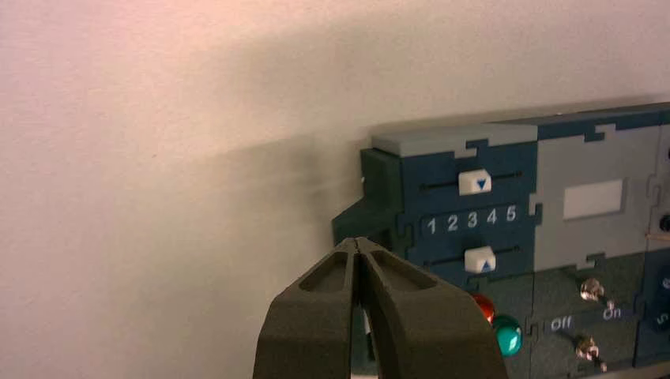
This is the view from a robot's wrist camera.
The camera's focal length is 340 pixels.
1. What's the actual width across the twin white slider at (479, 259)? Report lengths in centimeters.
2.0
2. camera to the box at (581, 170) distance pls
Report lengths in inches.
9.6
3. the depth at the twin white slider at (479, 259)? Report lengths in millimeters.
230
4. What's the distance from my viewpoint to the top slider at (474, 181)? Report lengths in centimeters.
21.7
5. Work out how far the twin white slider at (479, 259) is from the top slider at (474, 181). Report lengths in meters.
0.054
